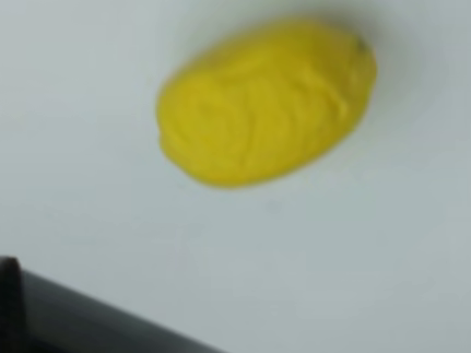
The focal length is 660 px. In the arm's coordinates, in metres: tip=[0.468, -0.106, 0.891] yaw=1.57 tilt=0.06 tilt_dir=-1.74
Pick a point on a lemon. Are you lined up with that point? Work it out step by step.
Lemon: at (266, 103)
Where the gripper would land: (266, 96)
Gap right in the picture ≈ 0.000 m
Gap up in the picture ≈ -0.003 m
Picture right, in the arm's axes = (cos(yaw), sin(yaw)) = (cos(1.57), sin(1.57)) = (0.001, 1.000)
Picture up, in the arm's axes = (-sin(yaw), cos(yaw)) = (-1.000, 0.001)
Move = gap right × picture right + gap up × picture up = 0.000 × (0.001, 1.000) + (-0.003) × (-1.000, 0.001) = (0.003, 0.000) m
New position = tip + move = (0.468, -0.106) + (0.003, 0.000) = (0.471, -0.106) m
Distance to move = √(0.003² + 0.000²) = 0.003 m
Lined up (within 0.02 m)? 0.003 < 0.02, so yes
